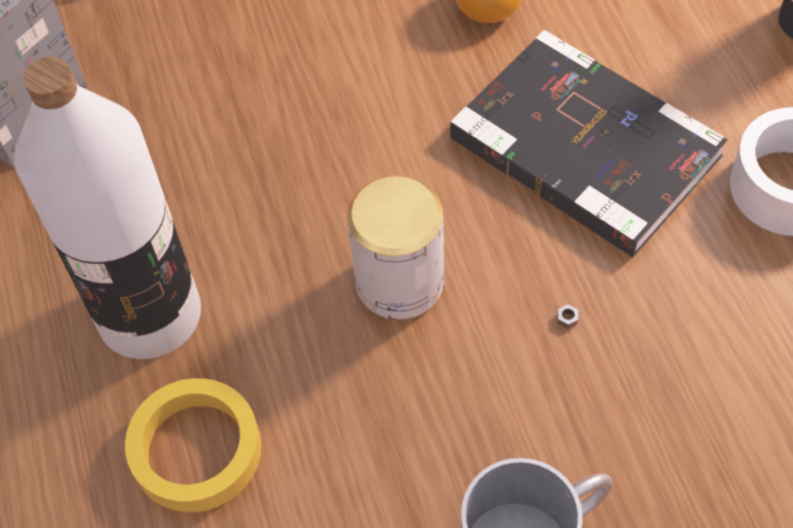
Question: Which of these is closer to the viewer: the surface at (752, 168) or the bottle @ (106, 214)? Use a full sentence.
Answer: Weighing the surface at (752, 168) against the bottle @ (106, 214) for camera distance, the nearer is the bottle @ (106, 214).

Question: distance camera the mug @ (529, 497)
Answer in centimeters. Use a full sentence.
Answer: The mug @ (529, 497) has a depth from the camera of 95.2 cm.

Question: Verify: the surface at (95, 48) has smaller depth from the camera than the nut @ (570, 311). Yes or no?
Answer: no

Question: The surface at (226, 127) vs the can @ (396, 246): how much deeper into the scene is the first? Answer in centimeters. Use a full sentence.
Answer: Subtracting the depth of the can @ (396, 246) from that of the surface at (226, 127) gives 20.2 cm.

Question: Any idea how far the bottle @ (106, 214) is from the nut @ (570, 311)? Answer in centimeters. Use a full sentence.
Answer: The distance separating the bottle @ (106, 214) and the nut @ (570, 311) is roughly 39.3 cm.

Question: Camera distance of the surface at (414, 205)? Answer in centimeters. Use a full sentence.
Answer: As far as I can tell, the surface at (414, 205) is 98.4 cm from the camera.

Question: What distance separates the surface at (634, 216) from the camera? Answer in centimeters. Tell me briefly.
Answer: The depth at the surface at (634, 216) is 107.3 cm.

